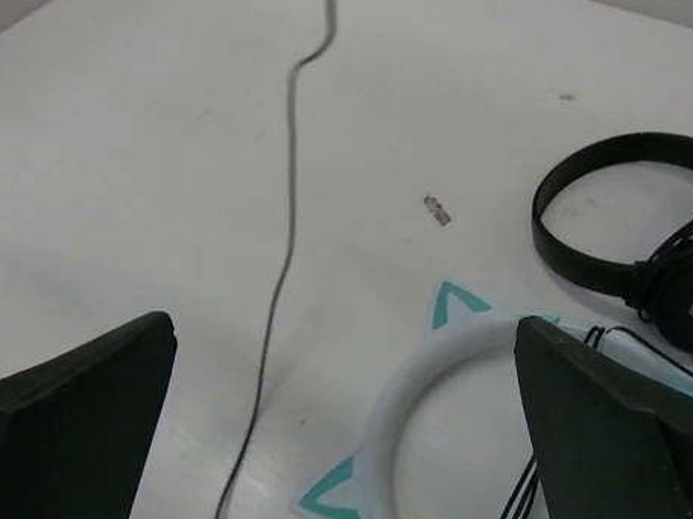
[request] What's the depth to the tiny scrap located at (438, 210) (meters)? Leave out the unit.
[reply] 0.449
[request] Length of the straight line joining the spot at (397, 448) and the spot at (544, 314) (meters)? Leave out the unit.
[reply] 0.132
